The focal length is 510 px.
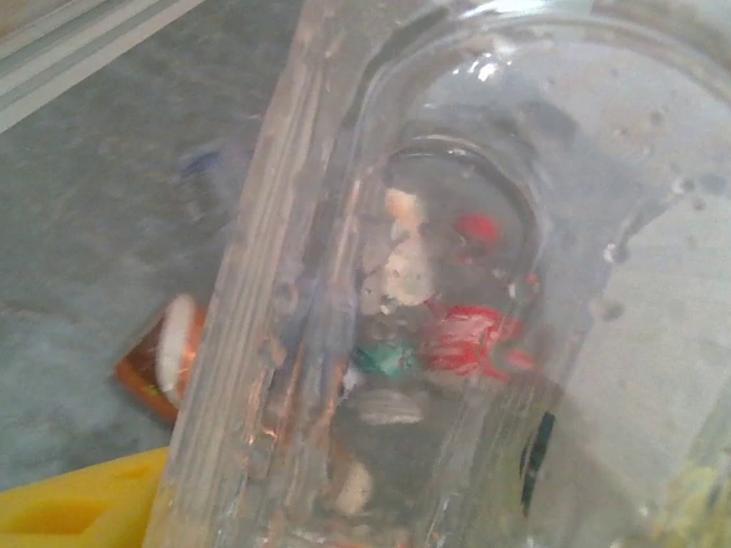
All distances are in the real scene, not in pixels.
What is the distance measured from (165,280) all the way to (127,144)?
0.319ft

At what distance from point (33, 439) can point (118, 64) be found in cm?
24.9

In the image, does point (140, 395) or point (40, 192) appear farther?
point (40, 192)

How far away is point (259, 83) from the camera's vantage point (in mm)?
395

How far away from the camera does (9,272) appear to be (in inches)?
11.07

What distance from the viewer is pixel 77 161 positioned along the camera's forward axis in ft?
1.03

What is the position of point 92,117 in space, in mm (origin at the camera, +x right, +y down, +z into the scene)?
(-180, -104, 327)

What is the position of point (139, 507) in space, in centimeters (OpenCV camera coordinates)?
(-3.0, 3.1, 6.7)

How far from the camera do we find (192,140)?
355 mm

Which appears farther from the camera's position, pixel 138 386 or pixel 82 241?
pixel 82 241

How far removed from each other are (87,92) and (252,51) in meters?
0.13

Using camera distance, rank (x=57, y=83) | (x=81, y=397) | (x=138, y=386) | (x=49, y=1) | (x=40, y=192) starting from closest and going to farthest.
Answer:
(x=138, y=386) < (x=81, y=397) < (x=40, y=192) < (x=57, y=83) < (x=49, y=1)

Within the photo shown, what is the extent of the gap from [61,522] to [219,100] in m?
0.36

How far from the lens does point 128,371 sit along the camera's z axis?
0.815 ft

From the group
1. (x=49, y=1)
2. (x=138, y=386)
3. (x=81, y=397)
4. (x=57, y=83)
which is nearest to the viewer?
(x=138, y=386)

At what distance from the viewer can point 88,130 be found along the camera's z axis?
32.4 cm

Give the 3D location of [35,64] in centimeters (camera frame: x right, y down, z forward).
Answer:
(-23.1, -14.7, 34.3)

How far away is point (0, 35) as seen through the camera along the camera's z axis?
36.0cm

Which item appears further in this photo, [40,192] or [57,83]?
[57,83]

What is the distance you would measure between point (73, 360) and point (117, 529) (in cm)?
26.1

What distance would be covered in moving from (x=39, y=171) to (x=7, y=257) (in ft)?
0.19

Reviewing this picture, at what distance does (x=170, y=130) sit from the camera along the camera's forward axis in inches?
13.76

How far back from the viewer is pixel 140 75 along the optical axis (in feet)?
1.15
